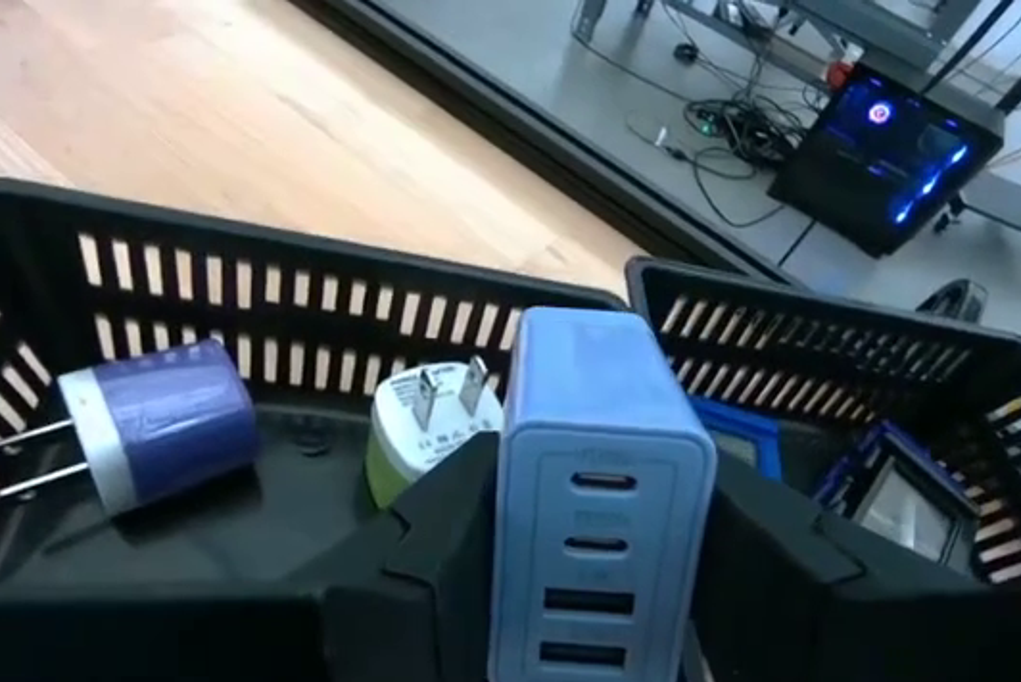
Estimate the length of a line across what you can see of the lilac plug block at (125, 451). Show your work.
Physical size ≈ 3.6 cm
Opposite edges: (105, 363), (138, 505)
Size in the image = √((138 − 105)² + (505 − 363)²) = 146 px
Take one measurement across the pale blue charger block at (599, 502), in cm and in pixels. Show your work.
Physical size ≈ 2.6 cm
Opposite edges: (498, 497), (707, 508)
Size in the image = √((707 − 498)² + (508 − 497)²) = 209 px
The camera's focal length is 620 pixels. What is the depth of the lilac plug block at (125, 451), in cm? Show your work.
Depth = focal length × physical size / size in the image = 620 × 3.6 / 146 = 15.3 cm
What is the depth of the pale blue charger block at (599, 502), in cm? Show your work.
Depth = focal length × physical size / size in the image = 620 × 2.6 / 209 = 7.7 cm
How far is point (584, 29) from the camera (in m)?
2.56
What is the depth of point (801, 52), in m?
2.23
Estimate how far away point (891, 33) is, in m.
1.94
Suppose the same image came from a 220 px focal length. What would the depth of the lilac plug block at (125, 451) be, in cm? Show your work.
Depth = focal length × physical size / size in the image = 220 × 3.6 / 146 = 5.4 cm
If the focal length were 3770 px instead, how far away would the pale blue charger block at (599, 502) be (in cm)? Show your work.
Depth = focal length × physical size / size in the image = 3770 × 2.6 / 209 = 46.9 cm
